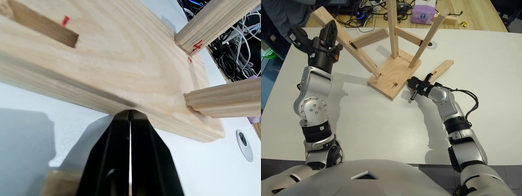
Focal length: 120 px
Taking 20 centimeters as the threshold, is the white table at (33, 100) beyond it from the camera? -> No
Of the seat board at (101, 53) and the surface at (47, 76), which has the smaller depth? -> The surface at (47, 76)
Can you tell if the surface at (48, 69) is more than 10 centimeters away from the camera? -> No
